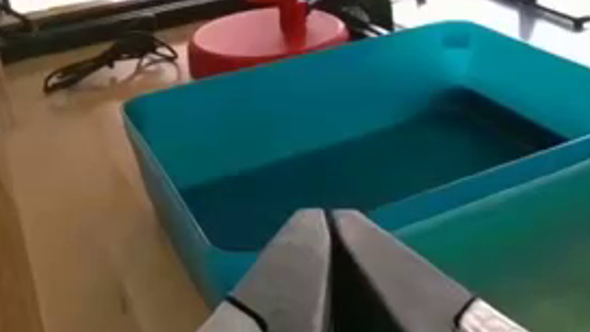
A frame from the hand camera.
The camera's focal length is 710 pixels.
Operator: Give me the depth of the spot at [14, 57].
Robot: Its depth is about 700 millimetres.
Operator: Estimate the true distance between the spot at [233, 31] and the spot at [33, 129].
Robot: The distance is about 198 millimetres.
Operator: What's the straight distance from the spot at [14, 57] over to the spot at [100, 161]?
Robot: It's about 271 millimetres.
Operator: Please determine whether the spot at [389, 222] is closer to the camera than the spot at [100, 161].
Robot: yes
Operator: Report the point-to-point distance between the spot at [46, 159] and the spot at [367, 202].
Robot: Somewhere around 241 millimetres.
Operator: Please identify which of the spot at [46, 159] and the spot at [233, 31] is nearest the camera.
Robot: Closer: the spot at [46, 159]
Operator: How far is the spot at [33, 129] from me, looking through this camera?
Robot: It's roughly 554 millimetres from the lens.
